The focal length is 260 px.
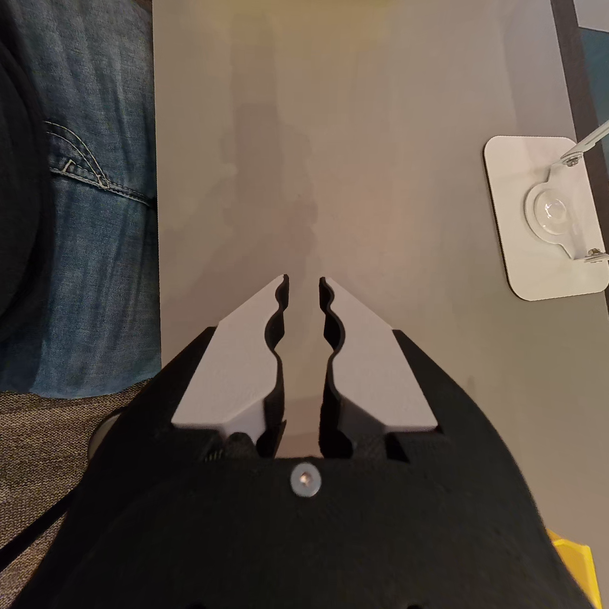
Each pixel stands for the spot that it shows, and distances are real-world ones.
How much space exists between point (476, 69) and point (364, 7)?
0.175 m

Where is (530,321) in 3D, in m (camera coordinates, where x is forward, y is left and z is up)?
(0.329, -0.291, -0.021)

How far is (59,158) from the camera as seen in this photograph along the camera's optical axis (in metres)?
0.242

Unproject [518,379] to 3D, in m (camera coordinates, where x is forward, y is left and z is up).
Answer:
(0.317, -0.265, -0.093)

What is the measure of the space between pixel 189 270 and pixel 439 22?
48.0 cm

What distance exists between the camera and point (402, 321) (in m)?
0.298

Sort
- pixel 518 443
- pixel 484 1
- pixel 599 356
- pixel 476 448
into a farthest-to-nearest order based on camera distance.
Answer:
pixel 484 1, pixel 599 356, pixel 518 443, pixel 476 448

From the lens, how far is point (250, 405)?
0.221 ft

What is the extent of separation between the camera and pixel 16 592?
2.460ft

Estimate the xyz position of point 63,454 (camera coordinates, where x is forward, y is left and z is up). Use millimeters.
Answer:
(793, 748, -465)

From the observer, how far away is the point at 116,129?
0.280 m

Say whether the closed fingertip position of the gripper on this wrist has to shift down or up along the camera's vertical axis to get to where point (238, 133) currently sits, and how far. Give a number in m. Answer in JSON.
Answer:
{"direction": "up", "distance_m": 0.177}

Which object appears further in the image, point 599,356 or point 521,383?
point 599,356

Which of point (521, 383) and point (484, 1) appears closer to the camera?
point (521, 383)

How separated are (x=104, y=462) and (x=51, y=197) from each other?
0.988 feet

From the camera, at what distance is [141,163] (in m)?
0.303

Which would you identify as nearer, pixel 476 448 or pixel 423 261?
pixel 476 448

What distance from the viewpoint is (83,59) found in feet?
0.856

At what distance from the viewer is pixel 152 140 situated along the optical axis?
12.22 inches

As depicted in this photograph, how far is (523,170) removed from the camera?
0.350 m

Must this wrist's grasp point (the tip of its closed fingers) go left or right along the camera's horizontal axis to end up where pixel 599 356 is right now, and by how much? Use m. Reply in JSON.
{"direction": "right", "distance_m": 0.395}

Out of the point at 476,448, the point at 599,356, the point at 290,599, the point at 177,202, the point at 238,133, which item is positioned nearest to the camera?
the point at 290,599

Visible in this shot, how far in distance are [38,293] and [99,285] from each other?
4.8cm

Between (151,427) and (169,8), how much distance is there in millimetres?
441

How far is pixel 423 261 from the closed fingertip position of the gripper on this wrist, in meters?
0.218

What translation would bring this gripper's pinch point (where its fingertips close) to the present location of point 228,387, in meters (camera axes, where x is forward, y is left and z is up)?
(-0.080, 0.022, -0.038)

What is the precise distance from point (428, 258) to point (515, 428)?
0.755ft
